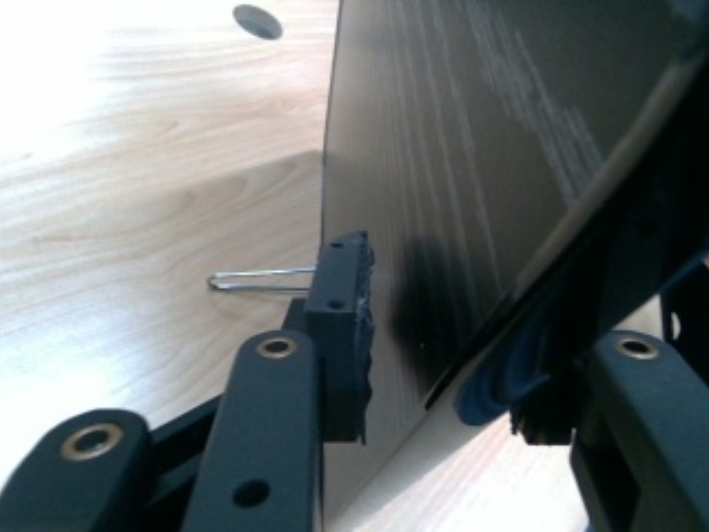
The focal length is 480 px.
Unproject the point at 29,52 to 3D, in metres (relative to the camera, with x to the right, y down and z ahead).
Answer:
(-0.223, -0.147, 0.339)

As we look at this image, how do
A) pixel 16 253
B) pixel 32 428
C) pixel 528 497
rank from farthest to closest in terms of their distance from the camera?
pixel 528 497, pixel 16 253, pixel 32 428

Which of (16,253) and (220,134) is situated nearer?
(16,253)

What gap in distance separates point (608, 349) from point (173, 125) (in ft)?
1.163

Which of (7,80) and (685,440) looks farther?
(7,80)

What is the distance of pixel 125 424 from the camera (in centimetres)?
6.2

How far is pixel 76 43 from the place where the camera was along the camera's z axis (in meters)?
0.361

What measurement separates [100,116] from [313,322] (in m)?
0.324

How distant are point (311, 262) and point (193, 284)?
0.084 meters

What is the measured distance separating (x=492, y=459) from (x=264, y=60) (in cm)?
38.9

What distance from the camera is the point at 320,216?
376 millimetres

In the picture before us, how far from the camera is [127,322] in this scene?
273 millimetres

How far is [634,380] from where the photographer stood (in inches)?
2.61

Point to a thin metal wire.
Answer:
[264,275]

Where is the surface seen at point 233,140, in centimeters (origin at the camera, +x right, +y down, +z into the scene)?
(-9.4, -9.7, 37.9)

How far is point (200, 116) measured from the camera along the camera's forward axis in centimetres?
37.7

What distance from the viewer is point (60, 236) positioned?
0.282 meters

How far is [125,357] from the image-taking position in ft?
0.862
